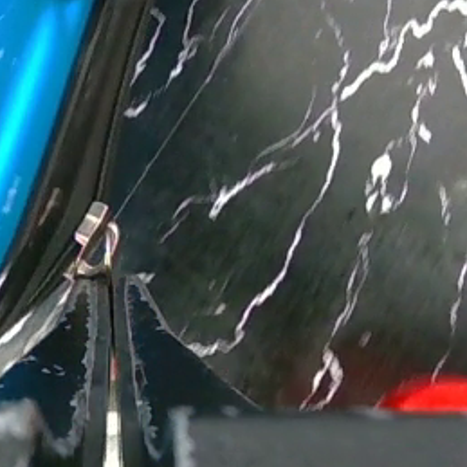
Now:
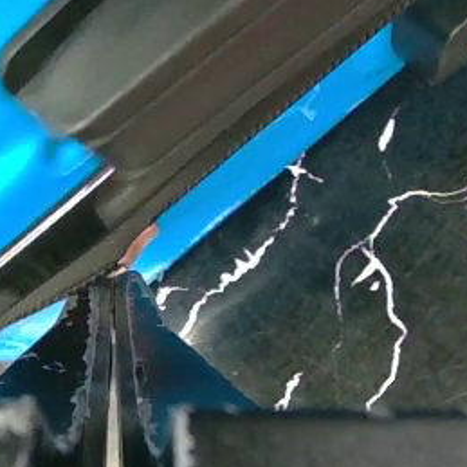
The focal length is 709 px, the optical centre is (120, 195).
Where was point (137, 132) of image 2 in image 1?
moved
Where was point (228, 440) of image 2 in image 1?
on the gripper
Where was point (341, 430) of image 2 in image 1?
on the gripper
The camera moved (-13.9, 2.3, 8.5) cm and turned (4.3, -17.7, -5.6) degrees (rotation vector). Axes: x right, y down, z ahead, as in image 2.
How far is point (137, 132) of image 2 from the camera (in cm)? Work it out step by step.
Match in image 1: it moved, so can't triangulate
Depth by eye ≈ 9.0 cm
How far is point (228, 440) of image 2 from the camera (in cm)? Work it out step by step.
Match in image 1: it moves with the camera, so can't triangulate
Depth by eye ≈ 3.3 cm
